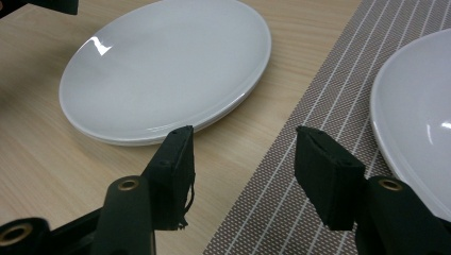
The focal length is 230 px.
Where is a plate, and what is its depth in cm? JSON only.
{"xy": [166, 69], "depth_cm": 23.5}
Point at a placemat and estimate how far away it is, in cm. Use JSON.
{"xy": [271, 225], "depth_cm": 13.9}
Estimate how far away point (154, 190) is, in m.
0.07
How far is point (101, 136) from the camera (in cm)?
16.9
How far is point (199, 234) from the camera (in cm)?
14.3
